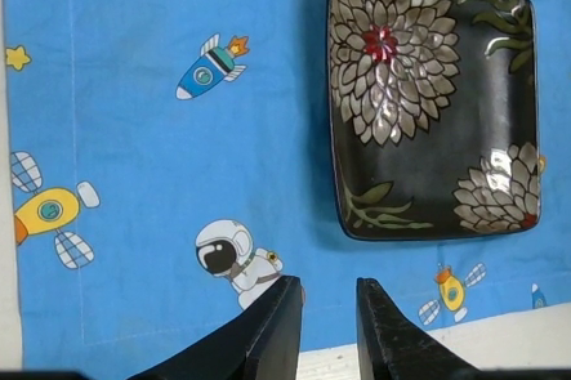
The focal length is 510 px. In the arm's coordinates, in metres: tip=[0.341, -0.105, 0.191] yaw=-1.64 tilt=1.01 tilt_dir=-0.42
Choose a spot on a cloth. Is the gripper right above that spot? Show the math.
Cloth: at (170, 191)
Spot straight below the gripper: (198, 266)
Offset right in the image ≈ -0.017 m
Offset up in the image ≈ 0.044 m
Image right, in the arm's axes = (cos(yaw), sin(yaw)) = (cos(-1.64), sin(-1.64)) = (-0.069, -0.998)
Image up, in the arm's axes = (-sin(yaw), cos(yaw)) = (0.998, -0.069)
Move = offset right · image right + offset up · image up = -0.017 · (-0.069, -0.998) + 0.044 · (0.998, -0.069) = (0.045, 0.014) m
Target = tip + move = (0.341, -0.105) + (0.045, 0.014) = (0.386, -0.091) m
Distance to move = √(0.045² + 0.014²) = 0.047 m
Lined up (within 0.02 m)? 0.047 ≥ 0.02, so no
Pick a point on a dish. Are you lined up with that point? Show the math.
Dish: at (432, 50)
Spot straight below the gripper: (198, 266)
Offset right in the image ≈ 0.169 m
Offset up in the image ≈ 0.157 m
Image right, in the arm's axes = (cos(yaw), sin(yaw)) = (cos(-1.64), sin(-1.64)) = (-0.069, -0.998)
Image up, in the arm's axes = (-sin(yaw), cos(yaw)) = (0.998, -0.069)
Move = offset right · image right + offset up · image up = 0.169 · (-0.069, -0.998) + 0.157 · (0.998, -0.069) = (0.145, -0.179) m
Target = tip + move = (0.341, -0.105) + (0.145, -0.179) = (0.486, -0.284) m
Distance to move = √(0.145² + (-0.179)²) = 0.230 m
Lined up (within 0.02 m)? 0.230 ≥ 0.02, so no
